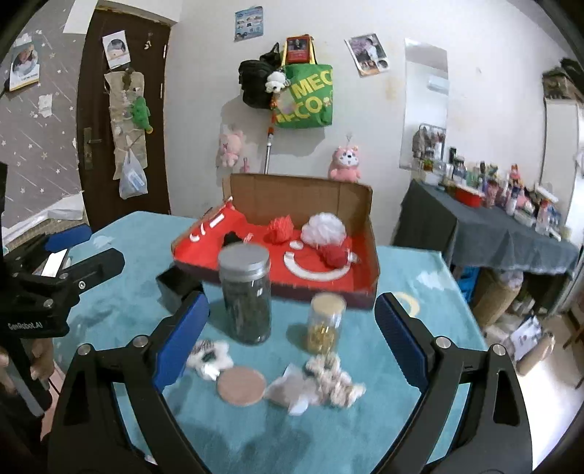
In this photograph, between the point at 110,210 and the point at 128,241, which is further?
the point at 110,210

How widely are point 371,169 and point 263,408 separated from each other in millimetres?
1345

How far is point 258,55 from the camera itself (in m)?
1.117

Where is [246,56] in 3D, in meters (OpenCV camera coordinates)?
(-0.288, -1.166, 1.131)

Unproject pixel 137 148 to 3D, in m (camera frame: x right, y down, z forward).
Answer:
(-1.068, -0.592, 1.230)

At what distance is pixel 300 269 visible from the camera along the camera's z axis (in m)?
0.422

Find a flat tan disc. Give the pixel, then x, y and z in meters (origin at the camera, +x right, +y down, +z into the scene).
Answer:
(241,385), at (-0.054, 0.169, 0.203)

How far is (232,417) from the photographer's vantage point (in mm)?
171

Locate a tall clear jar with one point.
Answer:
(248,295)

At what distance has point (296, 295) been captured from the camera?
0.336 m

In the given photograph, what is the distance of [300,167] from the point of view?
1386mm

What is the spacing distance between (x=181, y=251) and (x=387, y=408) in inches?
16.22

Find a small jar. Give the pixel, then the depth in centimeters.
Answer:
(325,323), 22.8 centimeters

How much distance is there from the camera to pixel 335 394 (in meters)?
0.180

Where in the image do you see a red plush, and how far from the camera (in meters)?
(335, 254), 0.423 meters

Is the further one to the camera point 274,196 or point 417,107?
point 417,107

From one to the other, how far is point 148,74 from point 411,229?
6.830 ft

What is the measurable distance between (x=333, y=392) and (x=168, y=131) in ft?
6.304

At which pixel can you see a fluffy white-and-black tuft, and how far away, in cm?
[210,359], 22.7 cm

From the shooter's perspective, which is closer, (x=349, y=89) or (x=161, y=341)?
(x=161, y=341)

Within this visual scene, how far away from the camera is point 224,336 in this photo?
0.900 feet

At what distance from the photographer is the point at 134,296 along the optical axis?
0.317 metres

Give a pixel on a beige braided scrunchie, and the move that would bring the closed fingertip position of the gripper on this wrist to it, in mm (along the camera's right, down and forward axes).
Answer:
[336,379], offset (50, 125, 77)
